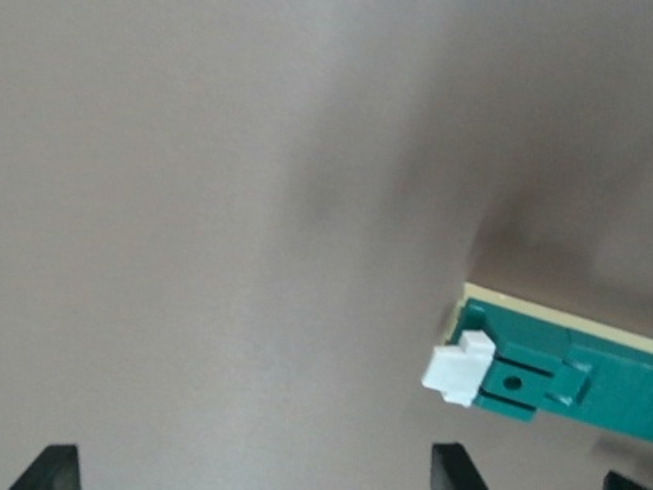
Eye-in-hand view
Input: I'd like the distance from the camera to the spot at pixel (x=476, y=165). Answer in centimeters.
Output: The spot at pixel (x=476, y=165) lies at roughly 30 centimetres from the camera.
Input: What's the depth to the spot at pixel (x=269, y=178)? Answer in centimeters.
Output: Measured from the camera, the spot at pixel (x=269, y=178) is 32 centimetres away.
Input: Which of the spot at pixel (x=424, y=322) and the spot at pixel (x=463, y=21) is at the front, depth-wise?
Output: Measured from the camera, the closer of the spot at pixel (x=424, y=322) and the spot at pixel (x=463, y=21) is the spot at pixel (x=463, y=21).
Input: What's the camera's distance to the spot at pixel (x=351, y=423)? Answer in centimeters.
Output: Looking through the camera, the spot at pixel (x=351, y=423) is about 38 centimetres away.
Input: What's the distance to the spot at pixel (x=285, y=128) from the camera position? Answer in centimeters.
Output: The spot at pixel (x=285, y=128) has a depth from the camera of 31 centimetres.
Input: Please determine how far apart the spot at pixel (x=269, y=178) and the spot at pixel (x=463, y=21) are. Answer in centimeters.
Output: The spot at pixel (x=269, y=178) and the spot at pixel (x=463, y=21) sit about 12 centimetres from each other.
